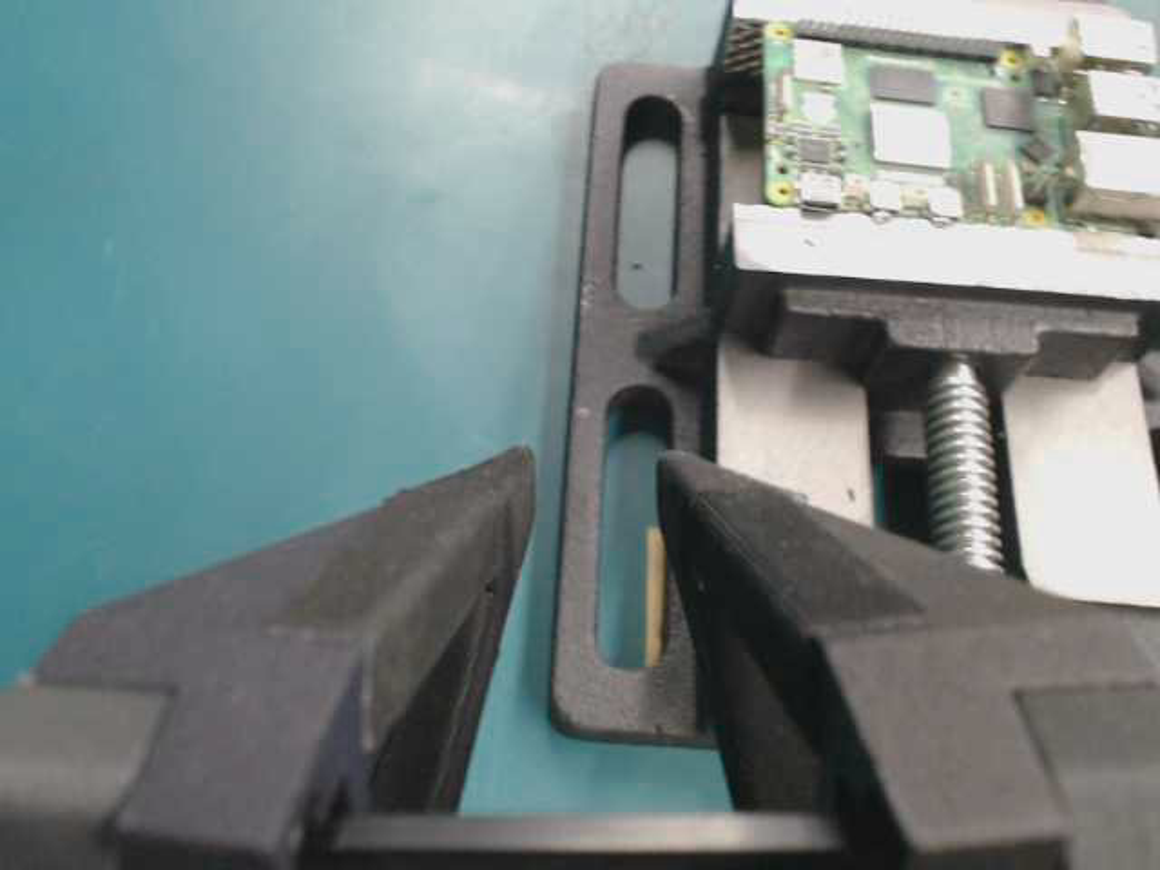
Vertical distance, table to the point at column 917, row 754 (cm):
20
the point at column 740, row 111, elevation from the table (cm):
3
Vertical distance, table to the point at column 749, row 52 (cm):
5
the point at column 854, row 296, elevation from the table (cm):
5
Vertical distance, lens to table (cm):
26
